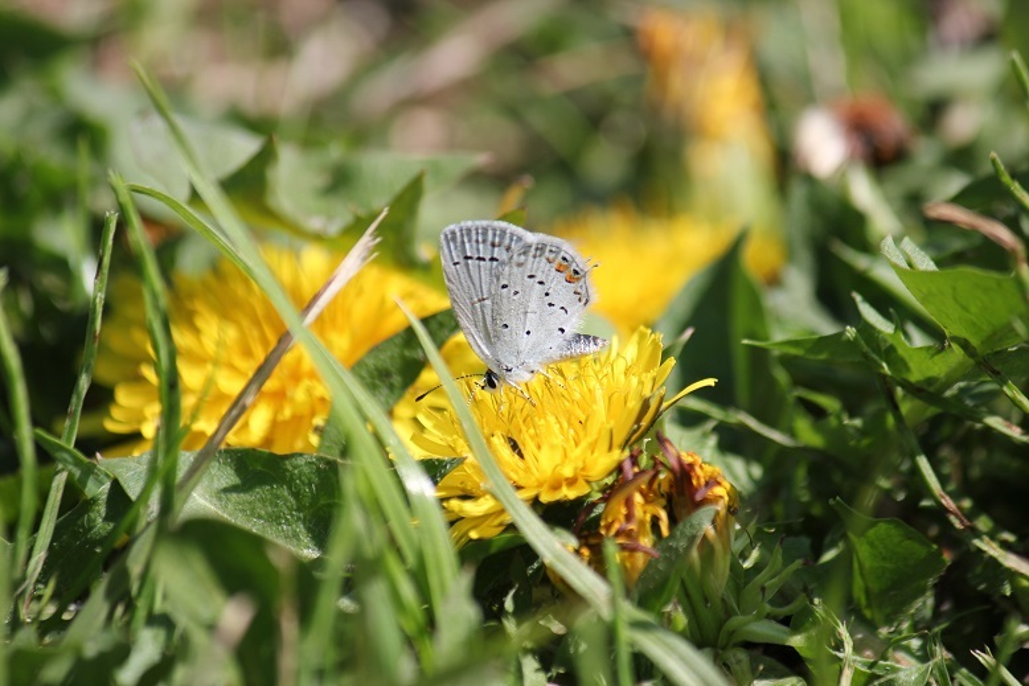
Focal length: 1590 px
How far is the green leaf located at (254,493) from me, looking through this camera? 5.3 in from the camera.
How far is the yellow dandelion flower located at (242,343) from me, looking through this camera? 6.2 in from the camera.
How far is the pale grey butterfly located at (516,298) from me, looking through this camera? 5.6 in from the camera.
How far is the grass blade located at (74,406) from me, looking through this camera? 5.3 in from the camera.
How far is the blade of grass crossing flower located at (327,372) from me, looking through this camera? 4.7 in from the camera.
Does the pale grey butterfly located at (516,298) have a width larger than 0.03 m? no
